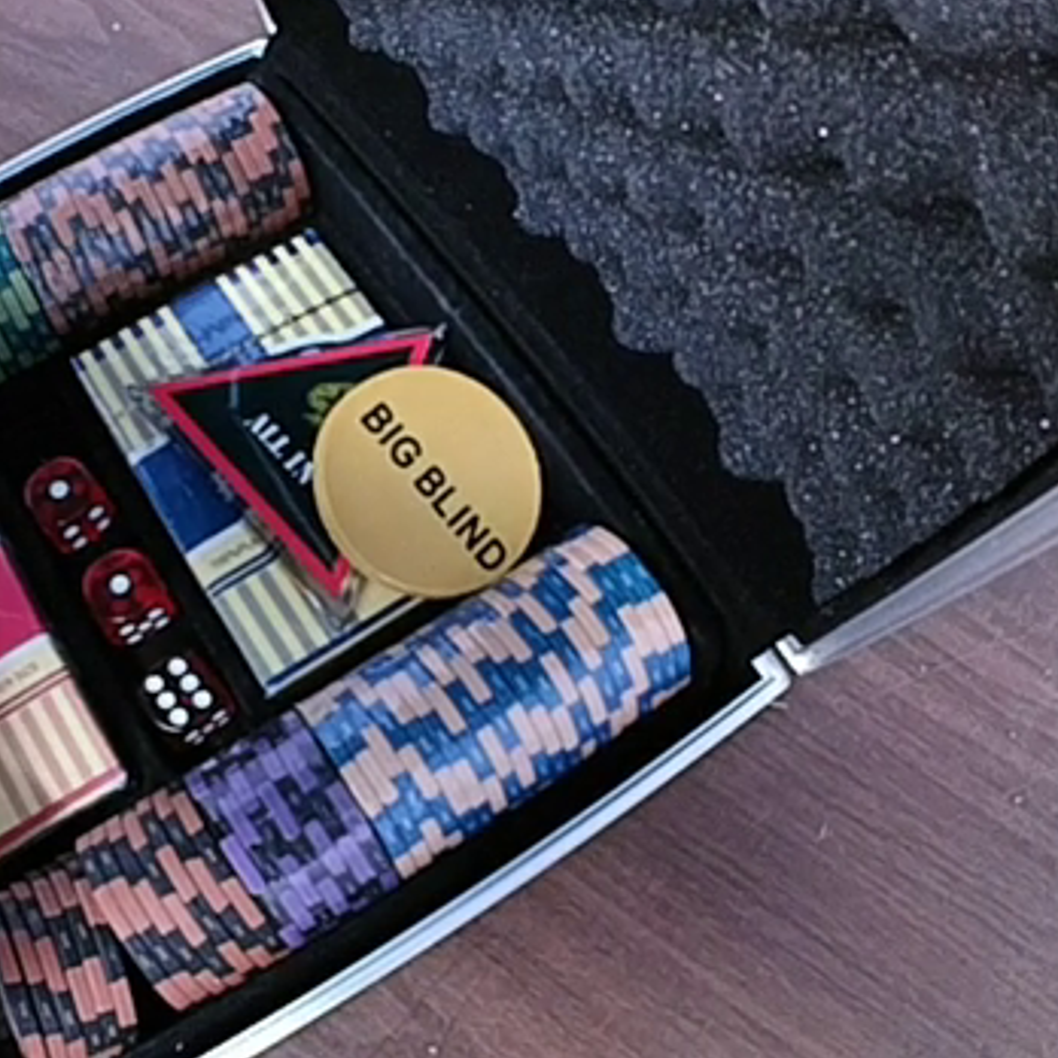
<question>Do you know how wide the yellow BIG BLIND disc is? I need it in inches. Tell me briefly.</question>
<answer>The span of the yellow BIG BLIND disc from edge to edge is 1.8 inches.</answer>
